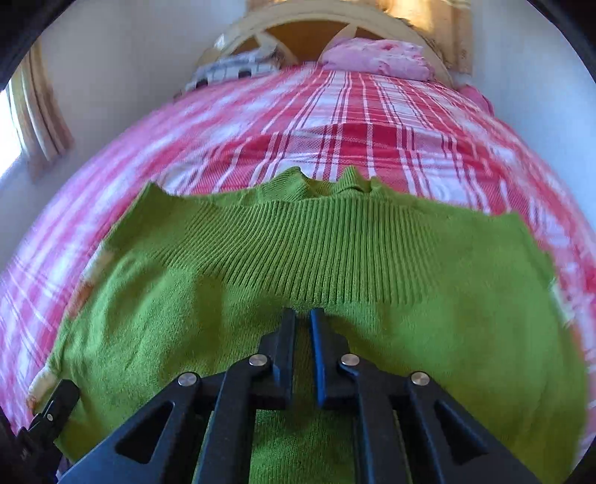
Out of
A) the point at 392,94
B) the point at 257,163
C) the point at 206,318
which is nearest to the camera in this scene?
the point at 206,318

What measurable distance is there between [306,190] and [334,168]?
6.5cm

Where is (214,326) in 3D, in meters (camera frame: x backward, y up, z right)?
(-0.122, -0.040, -0.049)

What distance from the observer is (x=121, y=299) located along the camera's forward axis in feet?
0.438

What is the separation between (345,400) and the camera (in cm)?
6.2

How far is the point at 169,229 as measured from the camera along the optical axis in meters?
0.175

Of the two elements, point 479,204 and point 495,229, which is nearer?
point 495,229

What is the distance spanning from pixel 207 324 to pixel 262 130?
0.304 m

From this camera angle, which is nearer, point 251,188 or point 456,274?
point 456,274

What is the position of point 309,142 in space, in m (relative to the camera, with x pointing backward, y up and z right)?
(-0.264, 0.145, 0.013)

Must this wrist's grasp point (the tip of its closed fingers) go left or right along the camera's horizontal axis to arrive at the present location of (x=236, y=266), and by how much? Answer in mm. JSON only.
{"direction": "left", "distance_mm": 43}

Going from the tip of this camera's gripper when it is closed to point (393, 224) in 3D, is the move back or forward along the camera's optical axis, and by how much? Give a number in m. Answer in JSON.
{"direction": "forward", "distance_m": 0.023}

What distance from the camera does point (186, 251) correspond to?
6.27 inches

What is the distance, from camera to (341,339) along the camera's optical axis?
3.68 inches

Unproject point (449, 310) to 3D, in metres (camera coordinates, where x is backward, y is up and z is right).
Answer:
(-0.113, -0.032, 0.089)

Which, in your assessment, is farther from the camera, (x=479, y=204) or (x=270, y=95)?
(x=270, y=95)

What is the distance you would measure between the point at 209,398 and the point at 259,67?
1.393 m

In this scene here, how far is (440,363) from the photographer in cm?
9.4

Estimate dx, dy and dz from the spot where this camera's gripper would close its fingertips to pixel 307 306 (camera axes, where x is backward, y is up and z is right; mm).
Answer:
(3, 8, 3)

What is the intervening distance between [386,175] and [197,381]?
231mm

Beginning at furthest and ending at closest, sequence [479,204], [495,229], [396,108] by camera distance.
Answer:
1. [396,108]
2. [479,204]
3. [495,229]

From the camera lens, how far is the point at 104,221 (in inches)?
8.87

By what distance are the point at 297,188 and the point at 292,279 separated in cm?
8.7

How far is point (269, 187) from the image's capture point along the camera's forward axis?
0.197 m

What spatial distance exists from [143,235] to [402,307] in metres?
0.212

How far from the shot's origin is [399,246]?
0.143 meters

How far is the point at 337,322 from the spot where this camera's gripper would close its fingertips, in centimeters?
2.2
